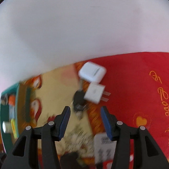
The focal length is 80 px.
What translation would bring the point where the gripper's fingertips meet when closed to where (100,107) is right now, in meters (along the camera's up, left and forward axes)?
(-0.006, -0.029, 0.027)

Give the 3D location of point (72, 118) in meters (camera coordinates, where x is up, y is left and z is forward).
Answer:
(-0.072, 0.027, 0.159)

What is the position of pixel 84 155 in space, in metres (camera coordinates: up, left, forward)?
(-0.151, 0.002, 0.120)

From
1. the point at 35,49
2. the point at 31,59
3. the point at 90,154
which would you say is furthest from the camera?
the point at 31,59

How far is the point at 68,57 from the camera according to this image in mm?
194

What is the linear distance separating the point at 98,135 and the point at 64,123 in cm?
8.1

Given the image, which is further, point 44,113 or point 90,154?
point 44,113

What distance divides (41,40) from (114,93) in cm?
19.0

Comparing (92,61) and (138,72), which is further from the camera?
(92,61)

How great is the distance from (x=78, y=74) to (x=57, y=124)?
0.141 m

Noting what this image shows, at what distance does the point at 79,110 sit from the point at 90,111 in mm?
23

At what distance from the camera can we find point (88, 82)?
0.598ft

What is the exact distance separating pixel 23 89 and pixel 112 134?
0.246m

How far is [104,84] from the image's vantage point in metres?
0.172

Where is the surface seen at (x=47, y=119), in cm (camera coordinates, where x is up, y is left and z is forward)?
(-8.6, 9.4, 17.1)

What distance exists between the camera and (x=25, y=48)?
0.136m

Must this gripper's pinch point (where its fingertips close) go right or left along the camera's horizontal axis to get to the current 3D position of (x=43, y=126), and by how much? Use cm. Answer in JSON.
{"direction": "left", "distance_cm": 4.6}

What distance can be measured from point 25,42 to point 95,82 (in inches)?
7.08

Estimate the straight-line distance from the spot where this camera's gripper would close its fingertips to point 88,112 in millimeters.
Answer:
34

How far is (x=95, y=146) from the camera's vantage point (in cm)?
11.5

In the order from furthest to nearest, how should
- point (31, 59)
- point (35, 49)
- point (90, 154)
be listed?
point (31, 59), point (35, 49), point (90, 154)

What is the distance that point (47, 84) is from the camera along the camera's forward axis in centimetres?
21.0

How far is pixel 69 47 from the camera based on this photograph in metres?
0.165

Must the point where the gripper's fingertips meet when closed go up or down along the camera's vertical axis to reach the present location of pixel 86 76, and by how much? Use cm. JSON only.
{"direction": "up", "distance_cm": 5.8}

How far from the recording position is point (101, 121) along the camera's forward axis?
144mm

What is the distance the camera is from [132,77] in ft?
0.531

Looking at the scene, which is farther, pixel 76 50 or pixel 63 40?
pixel 76 50
